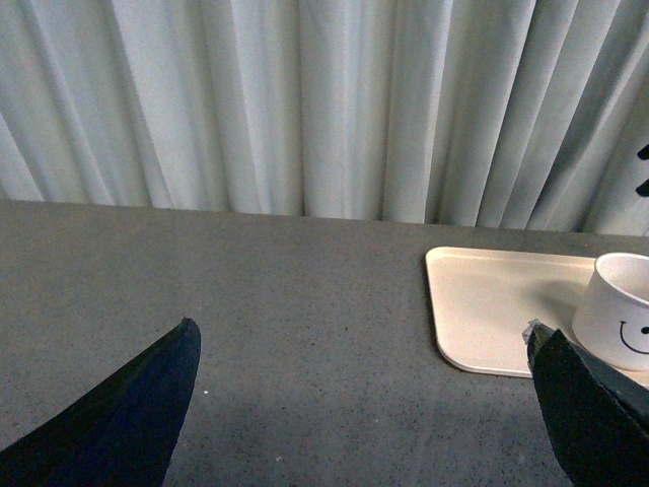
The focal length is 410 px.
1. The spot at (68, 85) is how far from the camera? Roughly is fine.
In camera coordinates, the spot at (68, 85) has a depth of 589 mm.
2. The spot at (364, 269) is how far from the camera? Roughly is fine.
In camera coordinates, the spot at (364, 269) has a depth of 555 mm.
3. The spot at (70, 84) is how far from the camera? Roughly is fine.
In camera coordinates, the spot at (70, 84) has a depth of 591 mm.
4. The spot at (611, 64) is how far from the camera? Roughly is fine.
In camera coordinates, the spot at (611, 64) has a depth of 503 mm.
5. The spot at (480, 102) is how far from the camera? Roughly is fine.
In camera coordinates, the spot at (480, 102) has a depth of 551 mm.
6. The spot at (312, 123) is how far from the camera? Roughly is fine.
In camera coordinates, the spot at (312, 123) has a depth of 596 mm.
